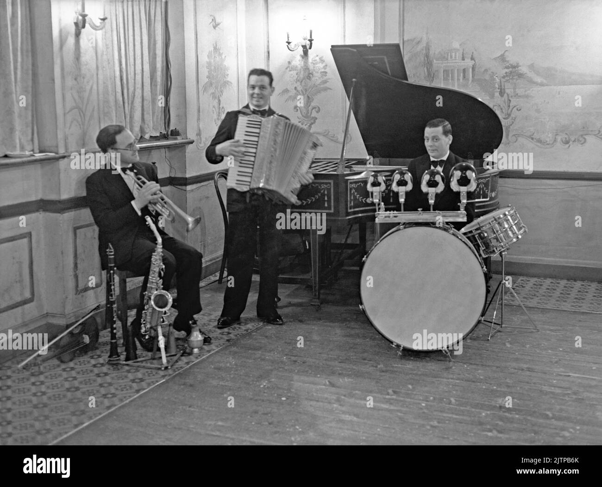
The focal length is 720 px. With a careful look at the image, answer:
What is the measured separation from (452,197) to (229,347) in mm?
1779

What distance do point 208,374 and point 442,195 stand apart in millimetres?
1927

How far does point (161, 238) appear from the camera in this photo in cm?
470

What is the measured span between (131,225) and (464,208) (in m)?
2.11

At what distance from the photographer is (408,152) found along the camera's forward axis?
581cm

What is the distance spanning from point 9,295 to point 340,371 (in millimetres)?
2116

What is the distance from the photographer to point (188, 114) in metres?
6.16

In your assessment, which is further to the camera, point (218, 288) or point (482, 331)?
point (218, 288)

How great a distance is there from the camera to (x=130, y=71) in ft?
17.7

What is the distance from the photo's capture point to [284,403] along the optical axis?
3.82 meters

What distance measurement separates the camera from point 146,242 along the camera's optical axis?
14.8 ft

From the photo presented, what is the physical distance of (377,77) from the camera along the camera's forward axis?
5.32 metres

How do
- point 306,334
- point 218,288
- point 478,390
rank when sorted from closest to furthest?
point 478,390
point 306,334
point 218,288

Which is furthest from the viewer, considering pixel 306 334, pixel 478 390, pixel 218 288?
pixel 218 288

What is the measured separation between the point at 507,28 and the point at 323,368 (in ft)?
12.0

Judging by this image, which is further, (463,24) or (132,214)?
(463,24)

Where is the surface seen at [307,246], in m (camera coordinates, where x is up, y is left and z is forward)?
(-0.03, -0.06, 6.37)

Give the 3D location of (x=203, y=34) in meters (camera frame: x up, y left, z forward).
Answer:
(1.80, 0.84, 6.20)

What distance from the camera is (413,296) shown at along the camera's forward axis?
433cm

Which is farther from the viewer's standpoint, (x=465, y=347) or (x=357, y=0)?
(x=357, y=0)

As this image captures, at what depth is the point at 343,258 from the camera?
6.63m

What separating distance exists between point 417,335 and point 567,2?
136 inches

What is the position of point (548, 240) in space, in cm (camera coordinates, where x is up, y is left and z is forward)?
(3, -222, 648)
